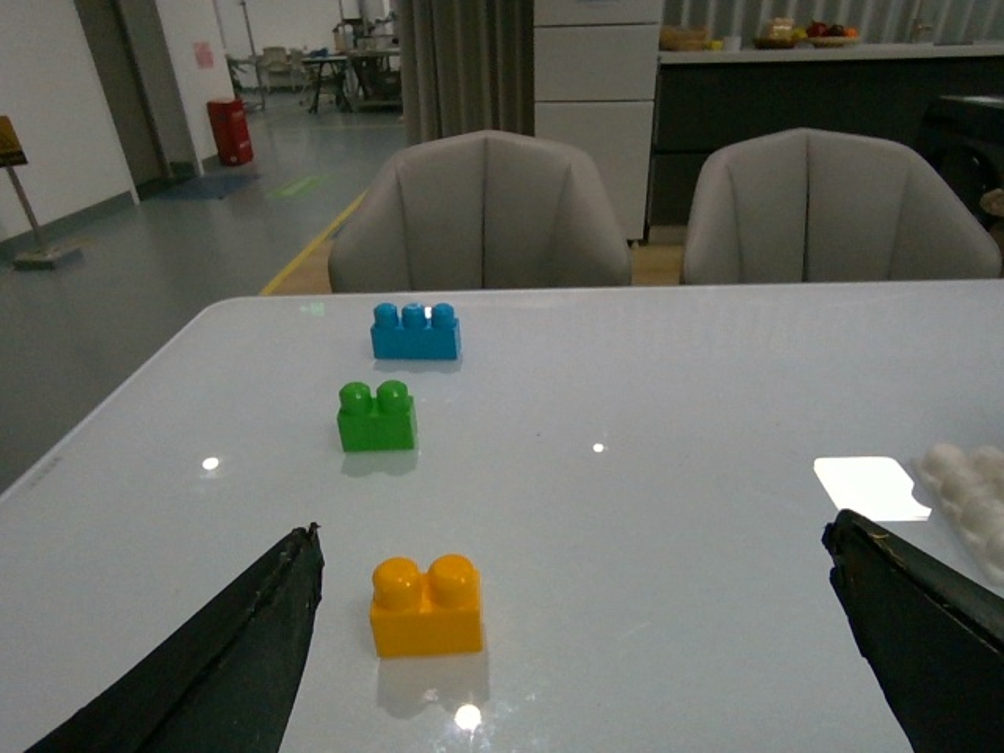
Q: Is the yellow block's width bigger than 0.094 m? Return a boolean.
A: False
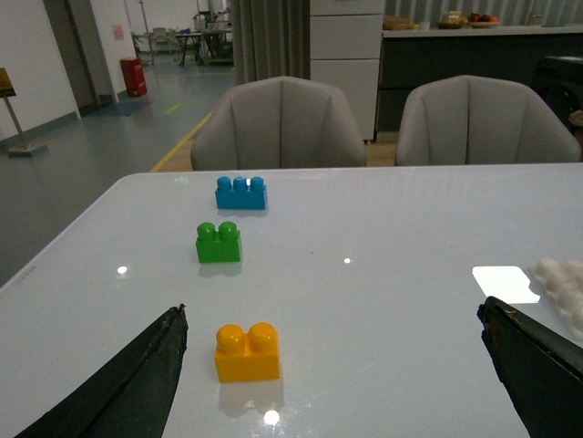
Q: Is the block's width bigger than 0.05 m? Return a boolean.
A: True
